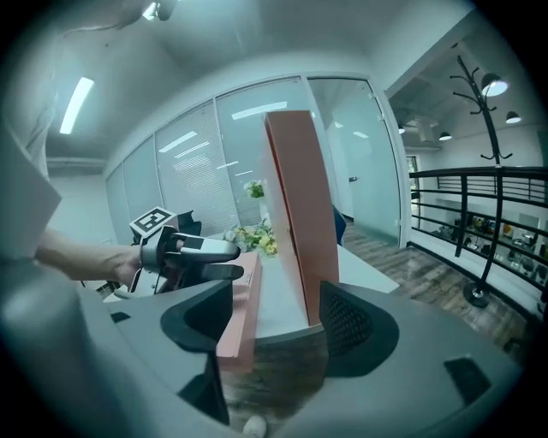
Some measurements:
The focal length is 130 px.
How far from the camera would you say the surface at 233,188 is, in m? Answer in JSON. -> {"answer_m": 1.41}
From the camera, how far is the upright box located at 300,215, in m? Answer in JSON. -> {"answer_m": 0.15}
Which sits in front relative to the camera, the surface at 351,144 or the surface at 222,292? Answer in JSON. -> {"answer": "surface at 222,292"}
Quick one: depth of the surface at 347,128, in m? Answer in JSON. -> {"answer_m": 1.69}
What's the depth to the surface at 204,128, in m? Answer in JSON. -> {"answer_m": 1.30}
